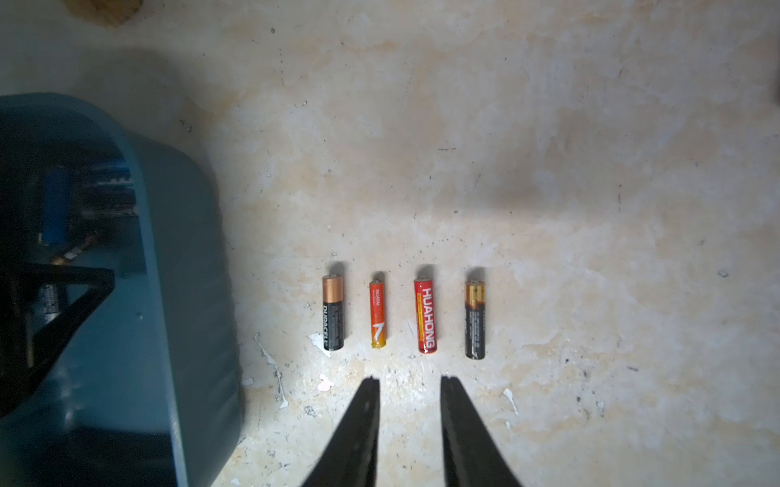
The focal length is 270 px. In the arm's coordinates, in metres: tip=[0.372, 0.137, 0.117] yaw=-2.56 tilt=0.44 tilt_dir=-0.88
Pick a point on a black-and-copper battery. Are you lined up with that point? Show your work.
Black-and-copper battery: pixel (475, 286)
Spot straight below the gripper: (411, 311)
Error right in the picture: about 0.044 m
Error up in the picture: about 0.019 m
Picture right, in the arm's axes = (cos(yaw), sin(yaw)) = (cos(-2.56), sin(-2.56)) = (-0.836, -0.549)
Picture up, in the arm's axes = (-sin(yaw), cos(yaw)) = (0.549, -0.836)
Move = error right * picture right + error up * picture up = 0.044 * (-0.836, -0.549) + 0.019 * (0.549, -0.836) = (-0.026, -0.040) m
Goal = tip + move = (0.372, 0.137) + (-0.026, -0.040) = (0.346, 0.097) m
Distance to move = sqrt((-0.026)^2 + (-0.040)^2) = 0.048 m
Lined up (within 0.02 m)? 0.048 >= 0.02, so no
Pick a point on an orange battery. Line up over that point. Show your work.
Orange battery: pixel (378, 286)
Spot straight below the gripper: (411, 311)
Error right in the picture: about -0.023 m
Error up in the picture: about 0.018 m
Picture right, in the arm's axes = (cos(yaw), sin(yaw)) = (cos(-2.56), sin(-2.56)) = (-0.836, -0.549)
Picture up, in the arm's axes = (-sin(yaw), cos(yaw)) = (0.549, -0.836)
Move = error right * picture right + error up * picture up = -0.023 * (-0.836, -0.549) + 0.018 * (0.549, -0.836) = (0.029, -0.002) m
Goal = tip + move = (0.372, 0.137) + (0.029, -0.002) = (0.401, 0.135) m
Distance to move = sqrt(0.029^2 + (-0.002)^2) = 0.029 m
Already lined up (within 0.02 m)? 0.029 >= 0.02, so no
